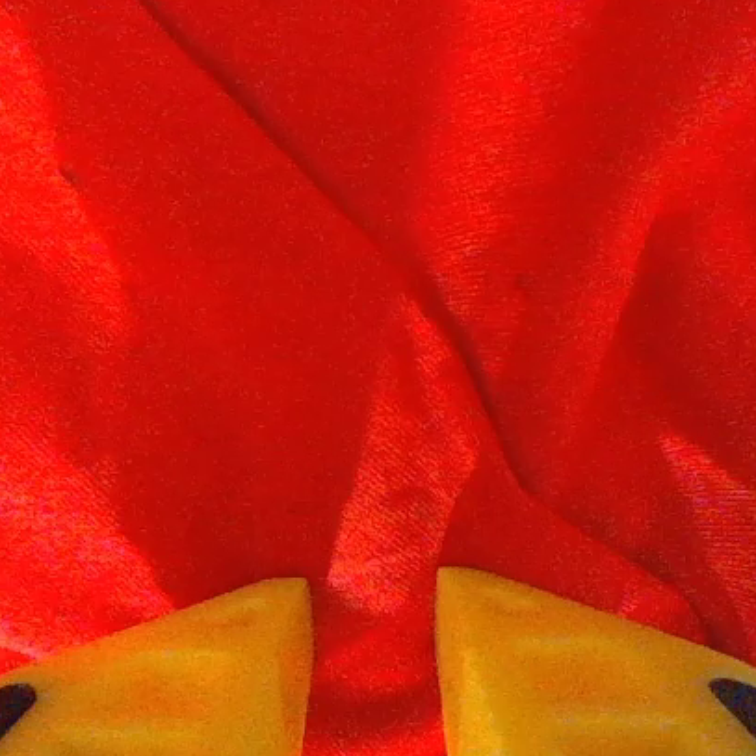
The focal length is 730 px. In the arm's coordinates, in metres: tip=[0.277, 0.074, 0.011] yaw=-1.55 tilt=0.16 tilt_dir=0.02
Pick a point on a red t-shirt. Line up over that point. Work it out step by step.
Red t-shirt: at (325, 166)
Spot straight below the gripper: (372, 607)
Offset right in the picture ≈ -0.004 m
Offset up in the picture ≈ 0.055 m
Picture right, in the arm's axes = (cos(yaw), sin(yaw)) = (cos(-1.55), sin(-1.55)) = (0.021, -1.000)
Picture up, in the arm's axes = (-sin(yaw), cos(yaw)) = (1.000, 0.021)
Move = offset right × picture right + offset up × picture up = -0.004 × (0.021, -1.000) + 0.055 × (1.000, 0.021) = (0.055, 0.005) m
Target = tip + move = (0.277, 0.074) + (0.055, 0.005) = (0.332, 0.079) m
Length of the move = √(0.055² + 0.005²) = 0.055 m
Lined up before the move (within 0.02 m)? 0.055 ≥ 0.02, so no
